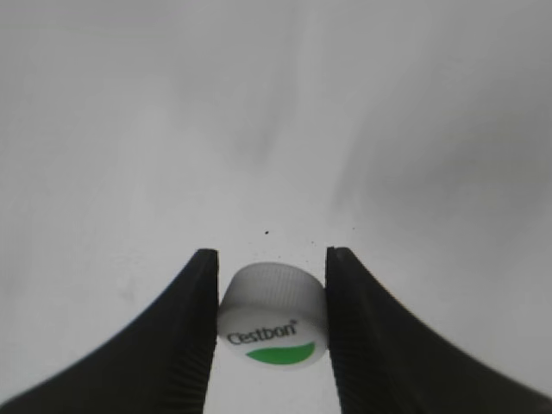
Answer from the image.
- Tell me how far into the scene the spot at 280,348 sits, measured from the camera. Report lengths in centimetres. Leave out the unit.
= 10.8
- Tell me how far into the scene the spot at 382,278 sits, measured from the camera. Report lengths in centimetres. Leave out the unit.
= 16.7
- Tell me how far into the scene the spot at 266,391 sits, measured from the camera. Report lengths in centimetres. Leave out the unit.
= 18.4
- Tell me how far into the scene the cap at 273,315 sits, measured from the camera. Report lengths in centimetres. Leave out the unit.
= 10.2
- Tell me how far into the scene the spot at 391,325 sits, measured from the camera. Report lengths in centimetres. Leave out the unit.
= 8.0
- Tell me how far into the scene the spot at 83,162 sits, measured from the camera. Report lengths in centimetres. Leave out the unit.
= 16.4
